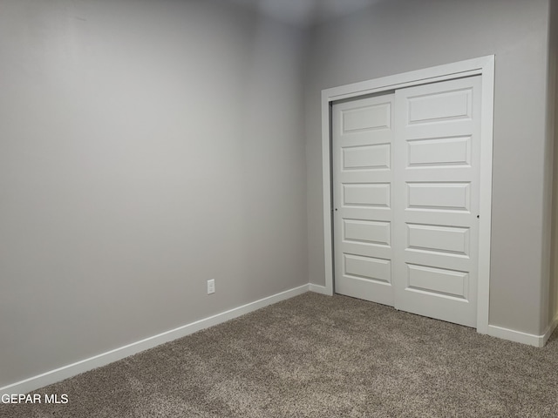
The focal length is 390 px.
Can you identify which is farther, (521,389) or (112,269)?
(112,269)

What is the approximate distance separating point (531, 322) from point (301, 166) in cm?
228

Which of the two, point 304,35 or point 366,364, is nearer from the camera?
point 366,364

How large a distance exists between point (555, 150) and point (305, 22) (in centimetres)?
232

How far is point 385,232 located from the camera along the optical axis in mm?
3479

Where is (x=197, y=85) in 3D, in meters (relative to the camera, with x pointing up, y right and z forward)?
(0.95, -0.63, 2.99)

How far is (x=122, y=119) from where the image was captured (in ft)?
8.47

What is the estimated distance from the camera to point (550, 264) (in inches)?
110

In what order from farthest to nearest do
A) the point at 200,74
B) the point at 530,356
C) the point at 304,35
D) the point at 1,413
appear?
1. the point at 304,35
2. the point at 200,74
3. the point at 530,356
4. the point at 1,413

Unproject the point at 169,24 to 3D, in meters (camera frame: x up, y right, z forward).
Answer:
(1.32, -0.78, 2.79)

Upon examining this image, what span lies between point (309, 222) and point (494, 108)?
194cm

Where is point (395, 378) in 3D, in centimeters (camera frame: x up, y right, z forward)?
(-99, 68, 228)

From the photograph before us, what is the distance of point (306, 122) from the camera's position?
3879 mm

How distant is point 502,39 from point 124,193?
2.75m

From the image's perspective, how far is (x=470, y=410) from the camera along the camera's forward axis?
1966 mm

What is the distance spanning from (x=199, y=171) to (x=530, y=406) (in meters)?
2.53

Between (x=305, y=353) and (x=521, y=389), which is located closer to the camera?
(x=521, y=389)

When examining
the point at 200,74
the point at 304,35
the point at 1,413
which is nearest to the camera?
the point at 1,413

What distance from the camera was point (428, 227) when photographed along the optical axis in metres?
3.16

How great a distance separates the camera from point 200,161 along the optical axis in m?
3.04

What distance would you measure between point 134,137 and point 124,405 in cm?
165

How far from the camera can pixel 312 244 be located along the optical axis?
3.99 meters

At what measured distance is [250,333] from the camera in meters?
2.99
